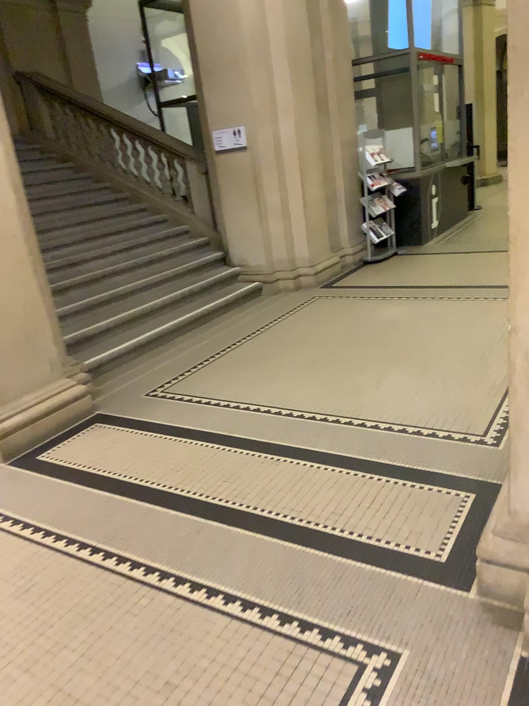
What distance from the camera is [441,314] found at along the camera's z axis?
193 inches

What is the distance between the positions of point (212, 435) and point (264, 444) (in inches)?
14.8

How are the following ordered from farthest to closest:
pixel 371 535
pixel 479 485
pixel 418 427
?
pixel 418 427 > pixel 479 485 > pixel 371 535

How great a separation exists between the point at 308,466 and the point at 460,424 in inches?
34.3

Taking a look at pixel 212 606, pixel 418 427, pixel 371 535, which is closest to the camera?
pixel 212 606

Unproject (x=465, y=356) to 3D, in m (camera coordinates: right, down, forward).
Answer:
(1.41, 0.07, 4.06)

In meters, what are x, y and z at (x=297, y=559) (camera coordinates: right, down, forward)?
(0.14, 0.85, 2.31)

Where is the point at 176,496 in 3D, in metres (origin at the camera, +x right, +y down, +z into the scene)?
(-0.43, 0.75, 2.89)

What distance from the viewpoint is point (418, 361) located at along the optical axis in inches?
161

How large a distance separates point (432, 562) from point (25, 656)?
150 cm

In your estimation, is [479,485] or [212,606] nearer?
[212,606]

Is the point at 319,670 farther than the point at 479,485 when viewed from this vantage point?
No

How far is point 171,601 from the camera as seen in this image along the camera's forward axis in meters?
2.19

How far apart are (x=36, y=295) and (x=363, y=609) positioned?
9.07 ft

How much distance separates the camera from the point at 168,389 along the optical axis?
14.1ft

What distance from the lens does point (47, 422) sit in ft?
12.3

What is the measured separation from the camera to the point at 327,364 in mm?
4281

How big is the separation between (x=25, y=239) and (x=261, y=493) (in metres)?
2.18

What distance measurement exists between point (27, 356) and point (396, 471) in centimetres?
237

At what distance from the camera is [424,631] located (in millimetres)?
1888

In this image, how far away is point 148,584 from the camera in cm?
229

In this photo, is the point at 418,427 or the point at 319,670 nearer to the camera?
the point at 319,670

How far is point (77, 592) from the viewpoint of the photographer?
91.0 inches
